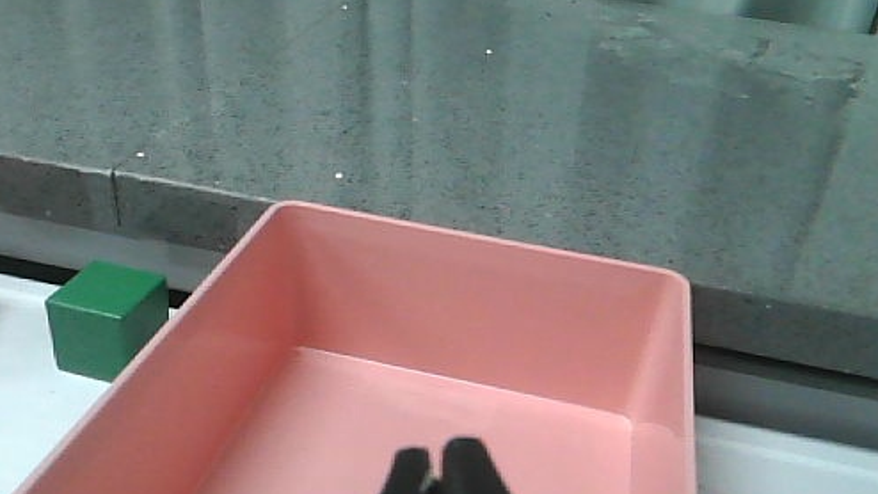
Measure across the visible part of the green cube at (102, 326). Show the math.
True size ~ 6.7 cm
Edges: (91, 375), (117, 264)
Apparent size = sqrt((117 - 91)**2 + (375 - 264)**2) = 114 px
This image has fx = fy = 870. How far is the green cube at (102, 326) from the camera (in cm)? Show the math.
Depth = focal length * true size / apparent size = 870 * 6.7 / 114 = 51.1 cm
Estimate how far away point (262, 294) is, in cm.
48.9
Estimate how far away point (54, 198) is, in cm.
55.2
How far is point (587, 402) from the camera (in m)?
0.527
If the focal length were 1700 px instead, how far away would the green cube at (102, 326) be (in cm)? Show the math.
Depth = focal length * true size / apparent size = 1700 * 6.7 / 114 = 99.9 cm
